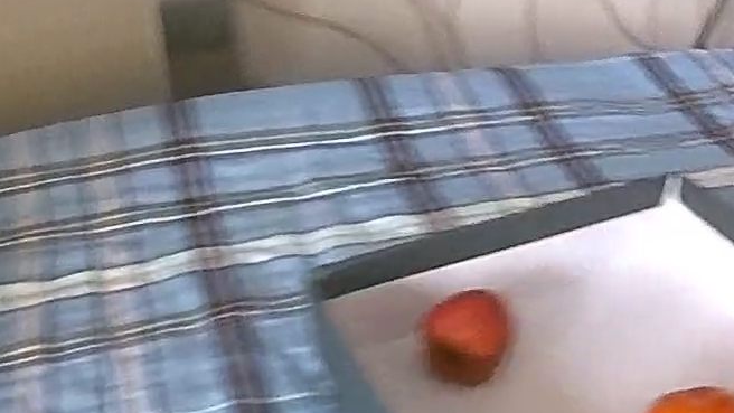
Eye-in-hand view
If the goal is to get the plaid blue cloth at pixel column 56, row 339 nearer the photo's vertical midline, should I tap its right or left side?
left

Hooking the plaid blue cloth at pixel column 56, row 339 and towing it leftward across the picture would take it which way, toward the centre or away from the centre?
away from the centre

